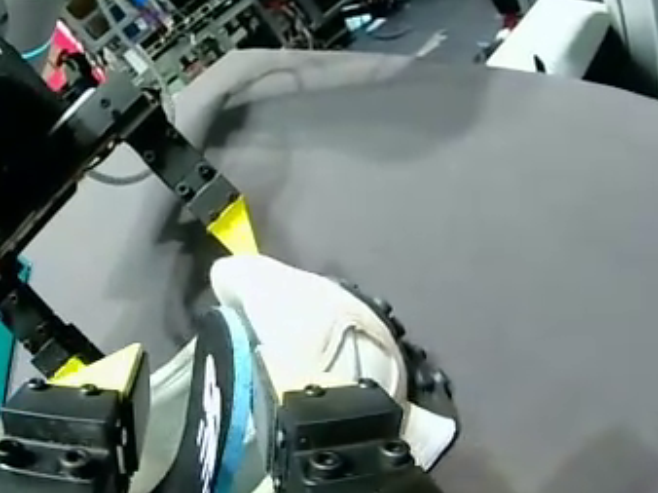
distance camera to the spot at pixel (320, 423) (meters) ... 0.079
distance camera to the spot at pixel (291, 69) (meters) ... 0.570
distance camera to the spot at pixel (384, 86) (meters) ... 0.399
